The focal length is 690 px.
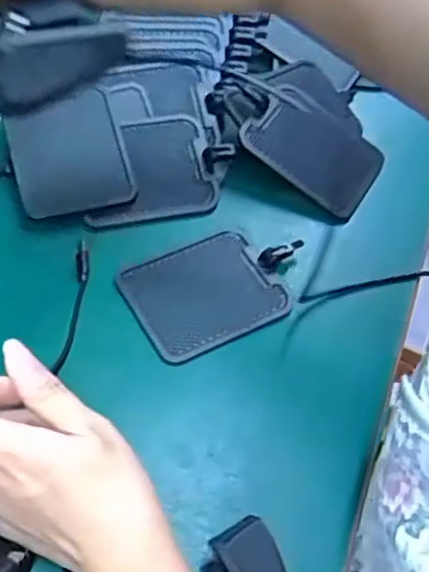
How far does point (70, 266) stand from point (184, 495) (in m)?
0.178

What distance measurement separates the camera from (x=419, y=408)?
29.5cm

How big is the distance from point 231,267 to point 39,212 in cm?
13.7

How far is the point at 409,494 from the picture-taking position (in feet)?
1.012

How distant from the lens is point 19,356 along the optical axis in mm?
318

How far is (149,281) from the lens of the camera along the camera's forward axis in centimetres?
45.1

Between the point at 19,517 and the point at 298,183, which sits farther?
the point at 298,183

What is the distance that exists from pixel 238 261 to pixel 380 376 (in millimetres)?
127

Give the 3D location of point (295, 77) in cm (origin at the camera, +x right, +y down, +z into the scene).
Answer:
(6.1, -16.0, 55.2)

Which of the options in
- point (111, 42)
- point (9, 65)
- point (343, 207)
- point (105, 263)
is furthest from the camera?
point (343, 207)

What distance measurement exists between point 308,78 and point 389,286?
0.185 meters

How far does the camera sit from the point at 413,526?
0.297m

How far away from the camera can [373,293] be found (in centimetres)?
47.9

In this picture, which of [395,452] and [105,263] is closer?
[395,452]

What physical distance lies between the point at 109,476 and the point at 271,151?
28.7cm

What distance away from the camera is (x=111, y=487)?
297 mm

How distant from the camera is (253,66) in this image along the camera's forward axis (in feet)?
1.834

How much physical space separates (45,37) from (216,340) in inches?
8.26

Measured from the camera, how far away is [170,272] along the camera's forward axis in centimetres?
45.8

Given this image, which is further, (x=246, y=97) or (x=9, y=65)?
(x=246, y=97)

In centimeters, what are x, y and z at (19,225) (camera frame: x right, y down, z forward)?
(-13.2, -4.0, 45.9)

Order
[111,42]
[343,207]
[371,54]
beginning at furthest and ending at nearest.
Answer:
[343,207] > [371,54] > [111,42]

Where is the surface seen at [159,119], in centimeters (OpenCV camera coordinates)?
(-4.1, -12.2, 51.4)
